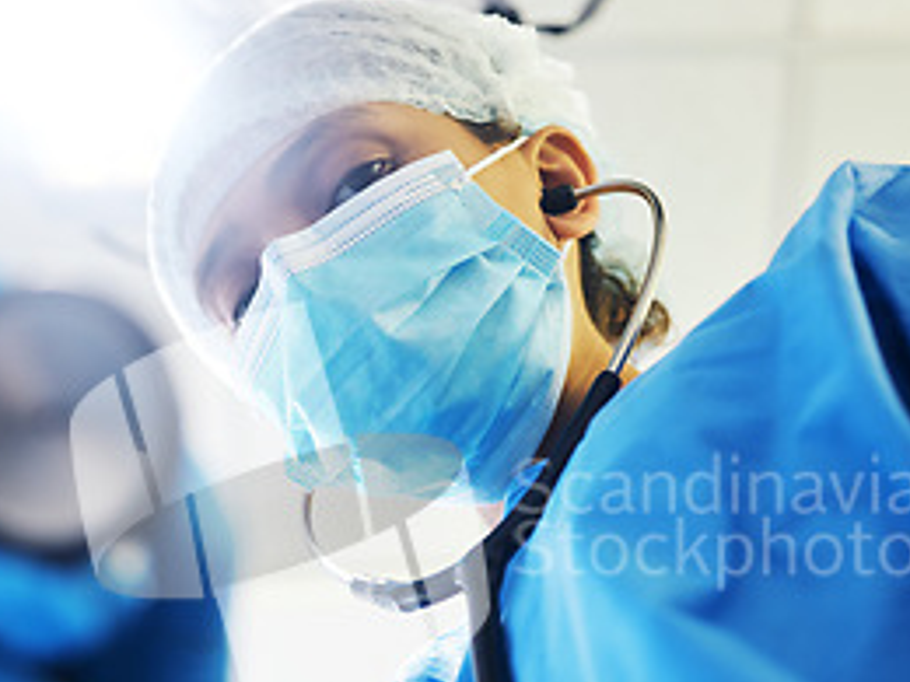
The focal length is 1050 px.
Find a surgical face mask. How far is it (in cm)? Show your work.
Pixel: (411, 337)
Edge pixels: (348, 477), (505, 148)
Size in the image = √((505 - 348)² + (477 - 148)²) = 365 px
Physical size ≈ 16.1 cm
Depth = focal length × physical size / size in the image = 1050 × 16.1 / 365 = 46.3 cm
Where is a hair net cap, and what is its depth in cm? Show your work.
Pixel: (327, 82)
Edge pixels: (155, 176), (530, 29)
Size in the image = √((530 - 155)² + (176 - 29)²) = 403 px
Physical size ≈ 19.7 cm
Depth = focal length × physical size / size in the image = 1050 × 19.7 / 403 = 51.3 cm
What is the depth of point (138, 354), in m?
0.191
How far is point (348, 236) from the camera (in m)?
0.465
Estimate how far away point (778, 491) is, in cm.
34.6
